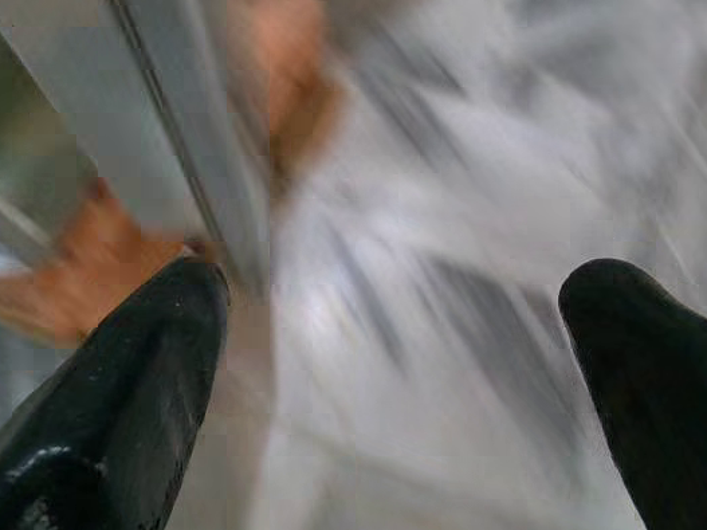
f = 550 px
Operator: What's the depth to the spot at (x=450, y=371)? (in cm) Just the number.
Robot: 77.0
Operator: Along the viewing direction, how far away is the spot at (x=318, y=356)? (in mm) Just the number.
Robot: 766
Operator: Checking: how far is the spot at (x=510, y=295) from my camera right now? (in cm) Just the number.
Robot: 82.0
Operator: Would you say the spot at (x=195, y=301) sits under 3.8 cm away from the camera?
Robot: nope
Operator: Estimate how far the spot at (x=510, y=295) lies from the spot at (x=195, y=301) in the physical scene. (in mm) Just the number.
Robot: 782
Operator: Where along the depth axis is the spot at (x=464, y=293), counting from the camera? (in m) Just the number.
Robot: 0.818
